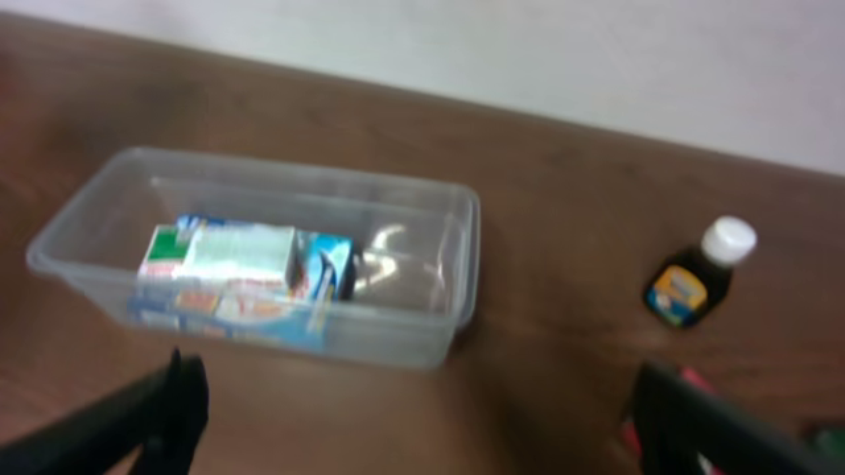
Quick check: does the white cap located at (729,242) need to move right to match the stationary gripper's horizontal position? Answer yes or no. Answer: no
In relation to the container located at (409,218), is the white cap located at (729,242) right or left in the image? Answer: right
